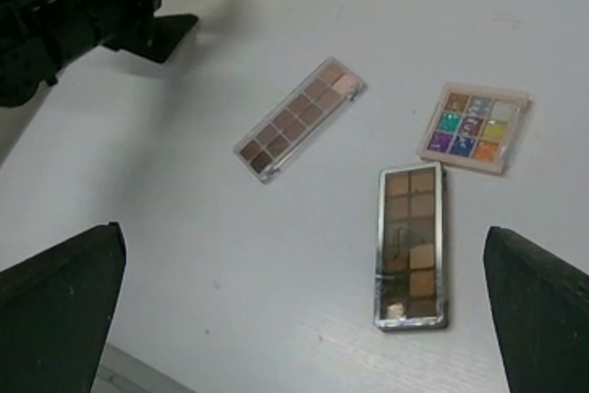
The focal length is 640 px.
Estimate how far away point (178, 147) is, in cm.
64.7
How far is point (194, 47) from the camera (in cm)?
71.7
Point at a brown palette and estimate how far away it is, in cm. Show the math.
Location: (410, 254)
Edge pixels: (377, 247), (442, 247)
Size in pixels = 442 - 377 = 65 px
Actual size ~ 5.0 cm
Depth = focal length * actual size / size in pixels = 640 * 5.0 / 65 = 49.2 cm
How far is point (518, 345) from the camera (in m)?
0.123
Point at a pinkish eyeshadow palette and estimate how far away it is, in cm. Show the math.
Location: (478, 122)
Edge pixels: (435, 111), (514, 141)
Size in pixels = sqrt((514 - 435)**2 + (141 - 111)**2) = 85 px
Actual size ~ 7.0 cm
Depth = focal length * actual size / size in pixels = 640 * 7.0 / 85 = 52.7 cm
